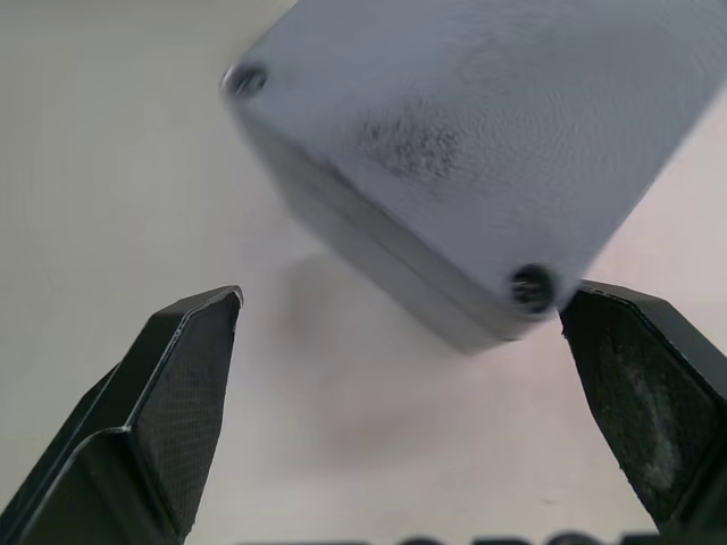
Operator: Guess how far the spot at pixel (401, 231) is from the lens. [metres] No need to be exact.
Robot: 0.08 m
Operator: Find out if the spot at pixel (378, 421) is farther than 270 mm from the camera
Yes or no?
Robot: No
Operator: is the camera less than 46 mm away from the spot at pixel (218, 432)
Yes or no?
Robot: No
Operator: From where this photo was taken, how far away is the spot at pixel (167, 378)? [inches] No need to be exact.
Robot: 3 in
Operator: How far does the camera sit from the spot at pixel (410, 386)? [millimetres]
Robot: 114 mm
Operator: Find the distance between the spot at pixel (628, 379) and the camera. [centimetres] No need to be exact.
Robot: 7 cm
